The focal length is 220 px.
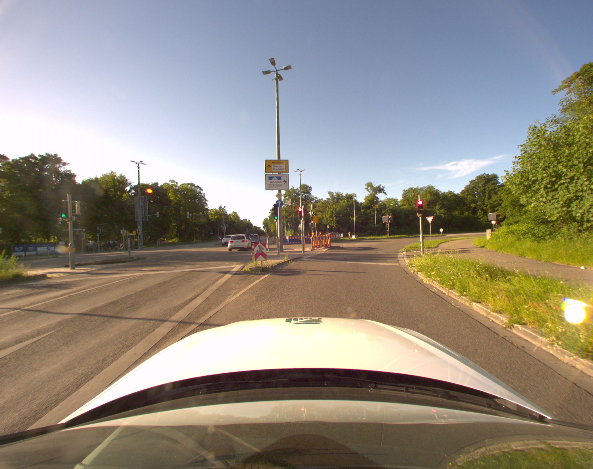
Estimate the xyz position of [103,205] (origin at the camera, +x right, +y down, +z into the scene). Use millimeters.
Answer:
(-39093, -5356, 44043)

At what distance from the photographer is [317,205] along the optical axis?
68205mm

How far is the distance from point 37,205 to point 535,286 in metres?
57.4

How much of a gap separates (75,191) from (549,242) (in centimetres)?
6382

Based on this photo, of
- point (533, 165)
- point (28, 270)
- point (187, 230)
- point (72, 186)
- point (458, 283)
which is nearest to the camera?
point (458, 283)

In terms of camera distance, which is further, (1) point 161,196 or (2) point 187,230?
(2) point 187,230

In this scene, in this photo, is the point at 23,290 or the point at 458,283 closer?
the point at 458,283

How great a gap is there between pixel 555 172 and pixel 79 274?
64.6ft

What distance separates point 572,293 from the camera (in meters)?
4.04

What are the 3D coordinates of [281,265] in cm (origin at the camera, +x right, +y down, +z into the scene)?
(-86, 143, 990)

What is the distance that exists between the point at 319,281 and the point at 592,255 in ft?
28.9

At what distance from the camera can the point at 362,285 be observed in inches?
252

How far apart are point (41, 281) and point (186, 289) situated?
6153 mm

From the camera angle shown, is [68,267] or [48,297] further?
[68,267]

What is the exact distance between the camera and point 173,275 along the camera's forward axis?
8316mm

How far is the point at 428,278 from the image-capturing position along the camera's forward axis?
267 inches

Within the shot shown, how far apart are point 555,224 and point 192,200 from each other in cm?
7742

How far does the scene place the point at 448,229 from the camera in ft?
246

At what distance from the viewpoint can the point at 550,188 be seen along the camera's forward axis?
33.2ft

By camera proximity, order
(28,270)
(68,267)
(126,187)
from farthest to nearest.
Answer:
(126,187) → (68,267) → (28,270)

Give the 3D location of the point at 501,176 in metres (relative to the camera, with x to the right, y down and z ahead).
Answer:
(11.22, -3.10, 12.40)

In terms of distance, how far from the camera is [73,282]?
7.36 m

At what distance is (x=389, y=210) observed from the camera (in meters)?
72.0
